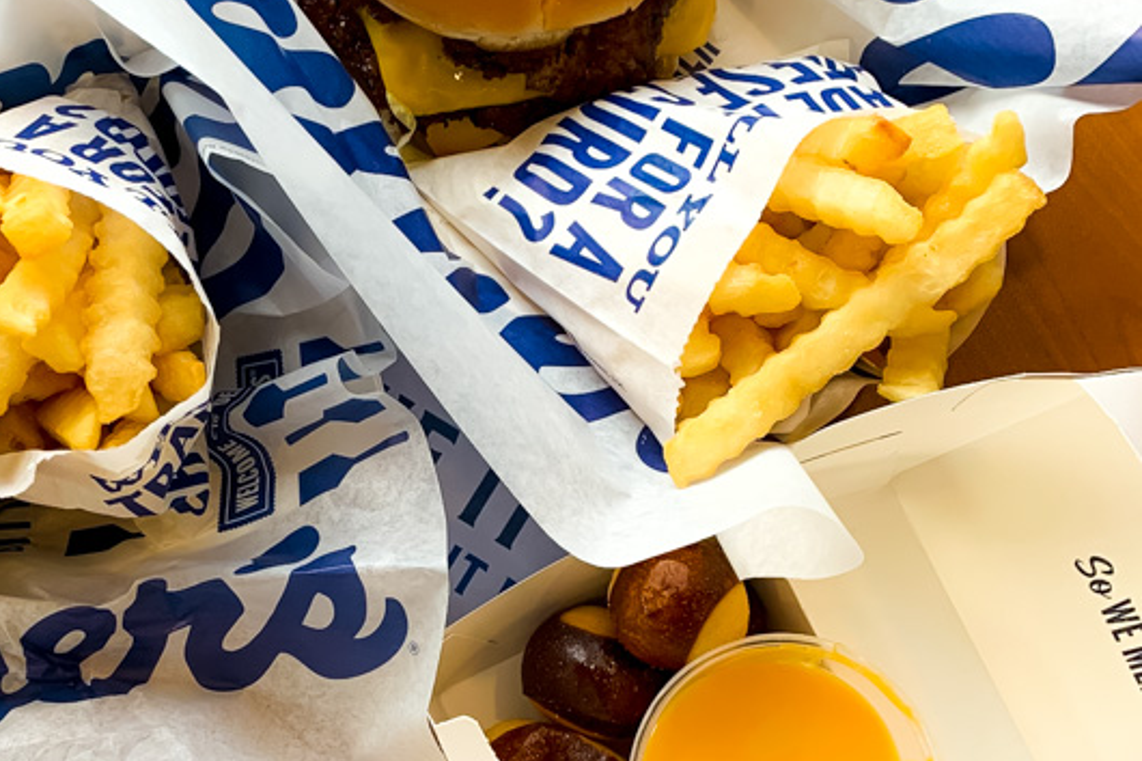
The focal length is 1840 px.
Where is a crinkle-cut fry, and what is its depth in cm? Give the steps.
Location: (852, 326)
Edges: (671, 473), (1033, 184)
Apparent size = √((1033 - 671)² + (473 - 184)²) = 463 px
Actual size ≈ 10.7 cm
Depth = focal length × actual size / apparent size = 1840 × 10.7 / 463 = 42.5 cm
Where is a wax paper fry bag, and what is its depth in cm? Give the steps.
Location: (651, 208)
Edges: (500, 272), (996, 100)
Apparent size = √((996 - 500)² + (272 - 100)²) = 525 px
Actual size ≈ 12.8 cm
Depth = focal length × actual size / apparent size = 1840 × 12.8 / 525 = 44.9 cm
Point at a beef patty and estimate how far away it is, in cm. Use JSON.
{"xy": [537, 65], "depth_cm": 46.6}
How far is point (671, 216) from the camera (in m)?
0.441
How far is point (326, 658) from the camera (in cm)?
48.0
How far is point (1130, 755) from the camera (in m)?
0.466
